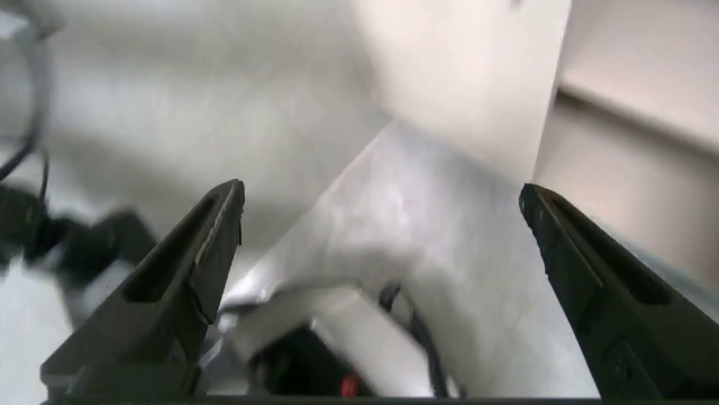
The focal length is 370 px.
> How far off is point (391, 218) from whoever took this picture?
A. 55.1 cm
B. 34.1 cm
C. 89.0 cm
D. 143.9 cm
C
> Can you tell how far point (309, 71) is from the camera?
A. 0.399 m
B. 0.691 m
B
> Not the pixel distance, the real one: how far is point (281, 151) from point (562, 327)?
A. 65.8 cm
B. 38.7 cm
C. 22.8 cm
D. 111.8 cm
A
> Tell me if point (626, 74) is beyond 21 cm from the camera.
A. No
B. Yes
B
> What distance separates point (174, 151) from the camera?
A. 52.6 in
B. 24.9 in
B
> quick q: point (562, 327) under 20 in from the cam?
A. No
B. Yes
A
